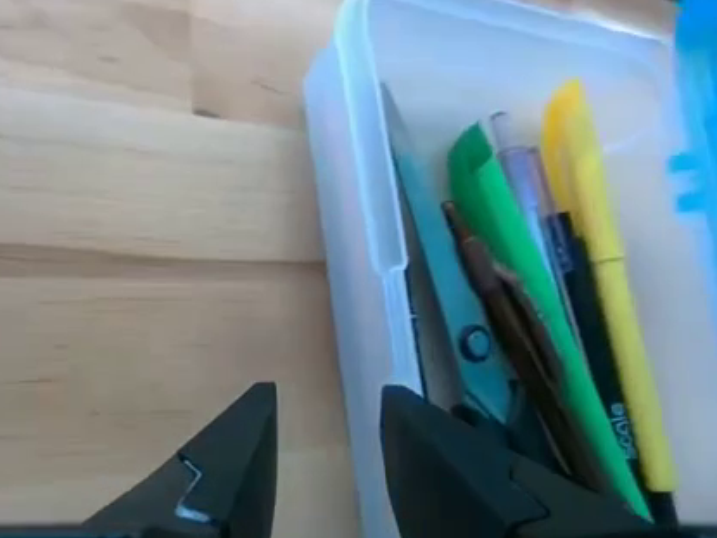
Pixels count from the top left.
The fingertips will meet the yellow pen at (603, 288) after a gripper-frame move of 3.2 inches right, 0.3 inches up and 2.1 inches forward.
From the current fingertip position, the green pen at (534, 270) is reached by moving 2.3 inches right, 0.6 inches up and 1.9 inches forward.
